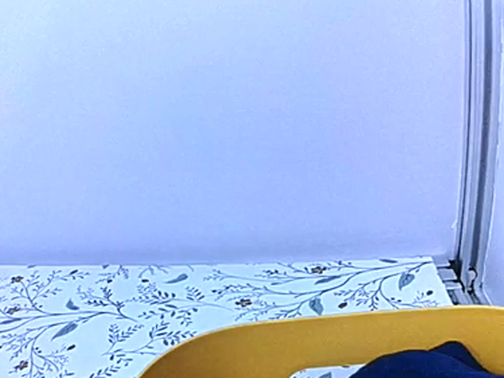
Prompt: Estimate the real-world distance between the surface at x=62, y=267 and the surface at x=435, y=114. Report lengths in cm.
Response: ~47.4 centimeters.

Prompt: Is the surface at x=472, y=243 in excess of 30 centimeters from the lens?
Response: Yes.

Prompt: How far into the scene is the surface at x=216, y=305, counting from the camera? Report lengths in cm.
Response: ~43.5 centimeters.

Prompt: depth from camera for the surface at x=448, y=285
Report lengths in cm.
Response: ~43.5 centimeters.

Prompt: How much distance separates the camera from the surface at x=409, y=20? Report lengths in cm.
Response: ~42.2 centimeters.

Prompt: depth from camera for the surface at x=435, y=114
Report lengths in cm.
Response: ~45.0 centimeters.

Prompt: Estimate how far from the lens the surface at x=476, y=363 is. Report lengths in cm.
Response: ~19.4 centimeters.

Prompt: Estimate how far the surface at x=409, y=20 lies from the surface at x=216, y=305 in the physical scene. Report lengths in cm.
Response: ~34.2 centimeters.

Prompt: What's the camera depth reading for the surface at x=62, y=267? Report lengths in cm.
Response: ~53.9 centimeters.

